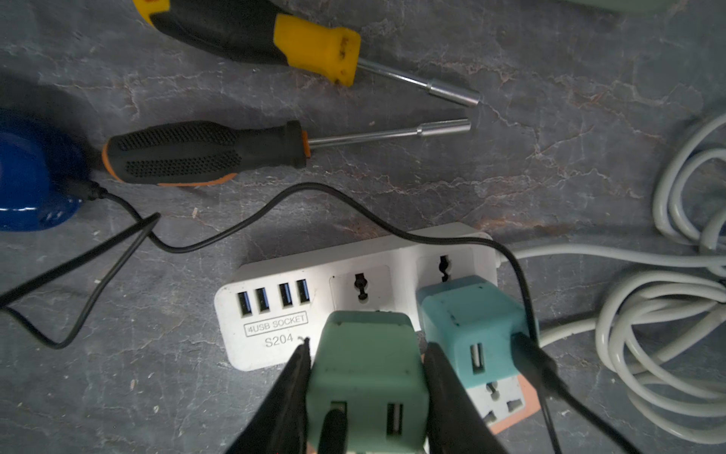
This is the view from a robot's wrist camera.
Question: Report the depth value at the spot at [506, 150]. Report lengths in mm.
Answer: 172 mm

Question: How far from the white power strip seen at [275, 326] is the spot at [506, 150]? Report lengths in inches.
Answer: 7.0 in

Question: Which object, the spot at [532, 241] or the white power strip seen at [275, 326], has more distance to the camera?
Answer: The spot at [532, 241]

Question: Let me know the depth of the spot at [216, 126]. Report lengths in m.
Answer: 0.129 m

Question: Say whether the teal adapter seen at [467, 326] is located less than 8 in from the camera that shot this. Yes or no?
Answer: Yes

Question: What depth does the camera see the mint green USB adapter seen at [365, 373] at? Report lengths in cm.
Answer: 7.5 cm

